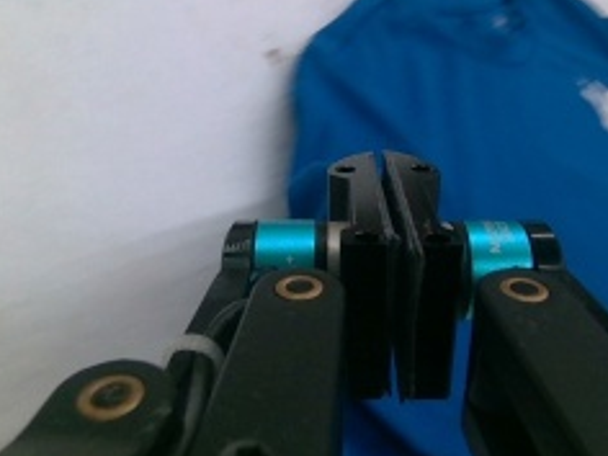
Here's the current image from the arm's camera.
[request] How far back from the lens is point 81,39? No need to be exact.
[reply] Along the camera's viewing axis, point 81,39 is 0.17 m out.
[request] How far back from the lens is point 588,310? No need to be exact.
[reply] Along the camera's viewing axis, point 588,310 is 0.08 m out.
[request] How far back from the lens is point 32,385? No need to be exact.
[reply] Along the camera's viewing axis, point 32,385 is 0.12 m out.
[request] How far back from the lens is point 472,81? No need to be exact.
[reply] Along the camera's viewing axis, point 472,81 is 0.26 m out.
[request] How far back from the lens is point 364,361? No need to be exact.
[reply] Along the camera's viewing axis, point 364,361 is 0.09 m out.
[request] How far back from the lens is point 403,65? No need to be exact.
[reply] Along the camera's viewing axis, point 403,65 is 0.24 m out.
